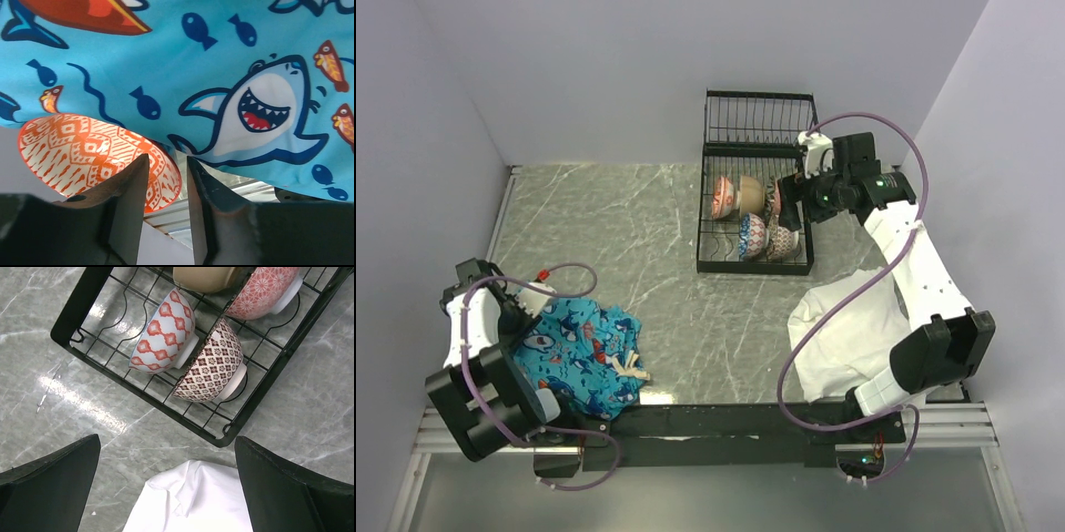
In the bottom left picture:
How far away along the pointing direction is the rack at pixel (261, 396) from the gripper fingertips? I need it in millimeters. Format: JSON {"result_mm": 138}
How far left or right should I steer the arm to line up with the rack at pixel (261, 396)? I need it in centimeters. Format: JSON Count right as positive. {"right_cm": 12.0}
